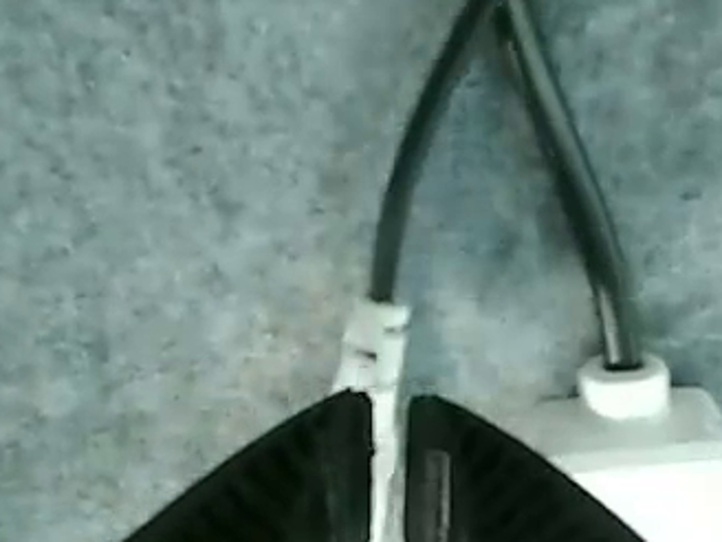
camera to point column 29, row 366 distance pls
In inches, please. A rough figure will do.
6

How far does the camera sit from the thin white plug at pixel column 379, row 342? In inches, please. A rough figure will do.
5

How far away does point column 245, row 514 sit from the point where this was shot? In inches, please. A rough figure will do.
4

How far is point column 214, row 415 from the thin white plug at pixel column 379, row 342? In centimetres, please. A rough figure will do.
3

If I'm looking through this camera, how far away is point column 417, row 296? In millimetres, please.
140

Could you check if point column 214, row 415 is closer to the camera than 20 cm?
Yes.

